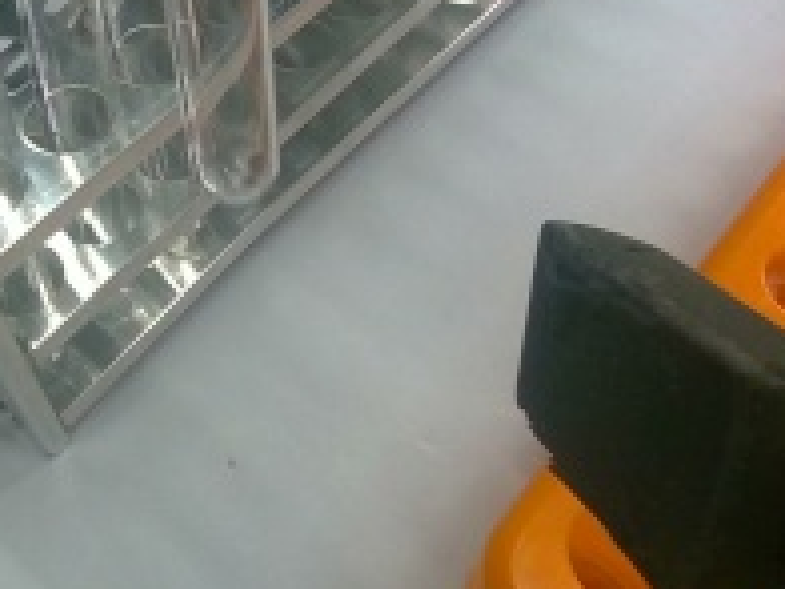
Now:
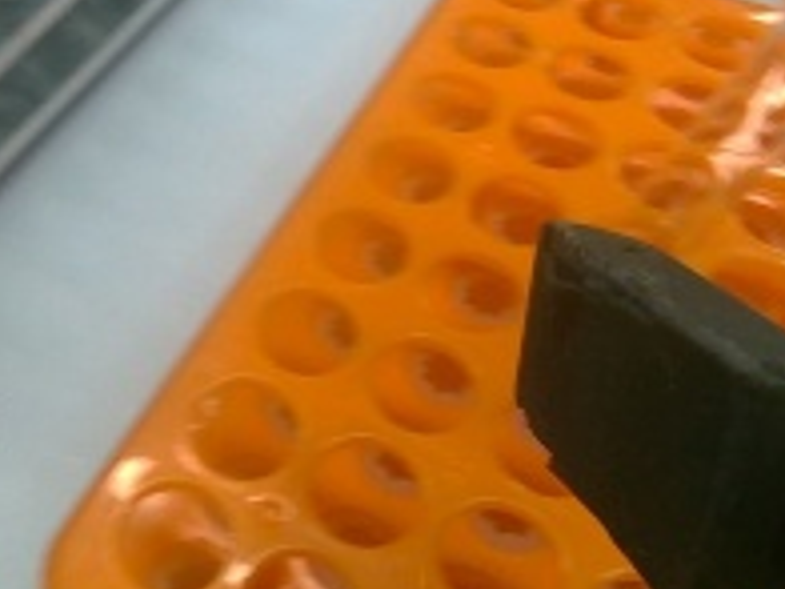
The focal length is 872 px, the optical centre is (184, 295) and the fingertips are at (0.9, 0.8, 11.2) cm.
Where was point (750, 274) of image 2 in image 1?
out of view
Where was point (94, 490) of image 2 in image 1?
[543, 481]
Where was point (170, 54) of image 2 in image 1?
[521, 45]
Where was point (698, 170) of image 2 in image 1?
out of view
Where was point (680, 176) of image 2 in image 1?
out of view
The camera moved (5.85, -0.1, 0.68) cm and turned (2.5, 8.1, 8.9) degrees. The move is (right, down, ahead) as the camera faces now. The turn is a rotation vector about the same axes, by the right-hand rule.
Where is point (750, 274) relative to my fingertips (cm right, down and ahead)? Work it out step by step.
Same point in image 1: out of view, so can't triangulate
Depth ≈ 15.8 cm
Right of the camera = (x - centre x) × depth / focal length = (750 - 184) × 15.8 / 872 = 10.3 cm
Down from the camera = (y - centre y) × depth / focal length = (274 - 295) × 15.8 / 872 = -0.4 cm
Offset = (right, down, depth) - fingertips = (10.3, -0.4, 15.8) - (0.9, 0.8, 11.2) = (9.4, -1.2, 4.6) cm
Between the fingers? no
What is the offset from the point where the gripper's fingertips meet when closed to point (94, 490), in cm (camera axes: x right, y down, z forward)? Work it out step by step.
Same point in image 1: (543, 481)
Lens distortion: small
With the camera's turn undone = (543, 481) rotated by (-2.5, -8.1, -8.9) degrees = (435, 465)
Parallax in x = 435 - 94 = 341 px
Pixels from centre = 435 - 184 = 251 px
Depth = (focal length × move right - pixels from centre × move ahead) / parallax = (872 × 5.85 - 251 × 0.68) / 341 = (5101.2 - 170.68) / 341 = 4930.52 / 341 = 14.5 cm
Right of the camera = (x - centre x) × depth / focal length = (94 - 184) × 14.5 / 872 = -1.5 cm
Down from the camera = (y - centre y) × depth / focal length = (490 - 295) × 14.5 / 872 = 3.2 cm
Offset = (right, down, depth) - fingertips = (-1.5, 3.2, 14.5) - (0.9, 0.8, 11.2) = (-2.4, 2.4, 3.3) cm
Between the fingers? no
